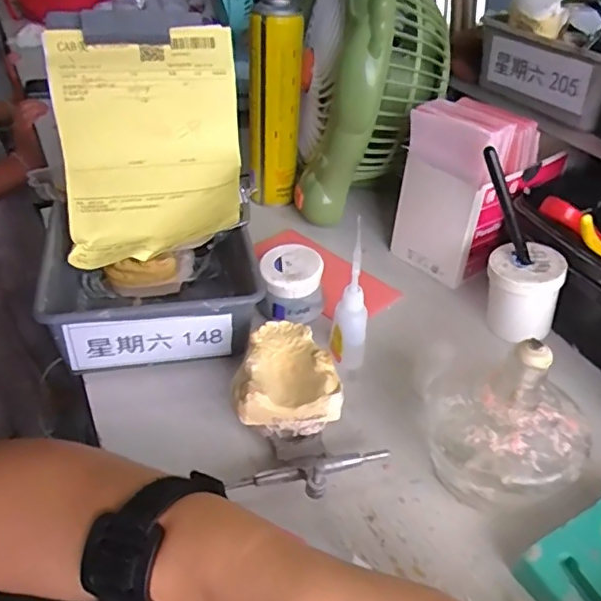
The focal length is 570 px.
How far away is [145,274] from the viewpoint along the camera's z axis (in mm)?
483

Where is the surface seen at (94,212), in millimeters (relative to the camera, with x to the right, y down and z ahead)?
(-176, -75, 480)

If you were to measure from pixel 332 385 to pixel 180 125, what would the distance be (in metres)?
0.29

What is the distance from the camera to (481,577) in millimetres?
315

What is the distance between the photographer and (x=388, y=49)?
506 mm

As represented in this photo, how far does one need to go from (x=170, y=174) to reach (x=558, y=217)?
32.7 cm

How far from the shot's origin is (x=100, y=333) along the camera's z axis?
38.4cm

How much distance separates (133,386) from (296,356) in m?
0.13

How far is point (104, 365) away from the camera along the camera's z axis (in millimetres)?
409

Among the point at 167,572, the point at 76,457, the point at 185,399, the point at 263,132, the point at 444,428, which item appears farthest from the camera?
the point at 263,132

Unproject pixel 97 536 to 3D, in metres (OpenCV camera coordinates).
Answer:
(-0.091, 0.106, 0.254)

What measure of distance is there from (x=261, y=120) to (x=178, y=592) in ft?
1.57

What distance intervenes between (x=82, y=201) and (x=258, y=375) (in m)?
0.24

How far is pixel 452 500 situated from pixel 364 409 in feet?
0.29

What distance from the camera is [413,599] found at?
0.21 m

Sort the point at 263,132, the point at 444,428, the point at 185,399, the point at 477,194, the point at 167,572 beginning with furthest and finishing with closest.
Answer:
the point at 263,132, the point at 477,194, the point at 185,399, the point at 444,428, the point at 167,572

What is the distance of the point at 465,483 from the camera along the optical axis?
347 mm

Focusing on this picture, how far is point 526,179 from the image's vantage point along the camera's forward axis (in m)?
0.52

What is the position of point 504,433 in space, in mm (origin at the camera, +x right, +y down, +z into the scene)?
(112, 73, 313)

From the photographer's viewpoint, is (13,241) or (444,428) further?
(13,241)

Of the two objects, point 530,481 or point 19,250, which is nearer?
point 530,481

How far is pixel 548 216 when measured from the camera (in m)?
0.46

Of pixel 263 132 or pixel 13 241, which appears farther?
pixel 13 241
